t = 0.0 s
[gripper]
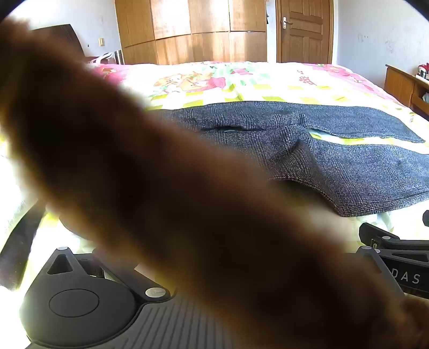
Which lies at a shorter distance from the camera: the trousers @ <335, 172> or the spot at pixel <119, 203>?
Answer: The spot at pixel <119, 203>.
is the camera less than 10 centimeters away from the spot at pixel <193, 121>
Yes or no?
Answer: No.
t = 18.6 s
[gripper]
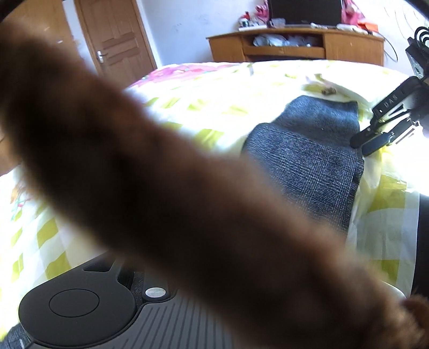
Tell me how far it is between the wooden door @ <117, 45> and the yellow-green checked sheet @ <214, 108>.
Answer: 281.2 centimeters.
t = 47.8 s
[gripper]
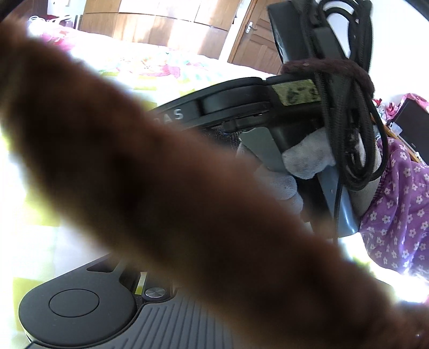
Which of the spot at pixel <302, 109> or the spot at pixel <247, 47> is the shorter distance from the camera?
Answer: The spot at pixel <302, 109>.
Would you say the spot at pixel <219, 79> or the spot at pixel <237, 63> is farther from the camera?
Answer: The spot at pixel <237, 63>.
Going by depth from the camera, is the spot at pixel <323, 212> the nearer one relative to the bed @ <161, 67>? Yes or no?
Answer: Yes.
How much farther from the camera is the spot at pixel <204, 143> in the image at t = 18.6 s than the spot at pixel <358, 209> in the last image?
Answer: 18.4 centimeters.
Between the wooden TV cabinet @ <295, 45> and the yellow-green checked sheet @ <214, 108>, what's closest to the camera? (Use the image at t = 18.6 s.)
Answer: The yellow-green checked sheet.
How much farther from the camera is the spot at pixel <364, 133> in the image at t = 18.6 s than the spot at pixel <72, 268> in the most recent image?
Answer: 9.3 centimeters.
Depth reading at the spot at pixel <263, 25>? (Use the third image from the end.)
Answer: 166.4 centimeters.
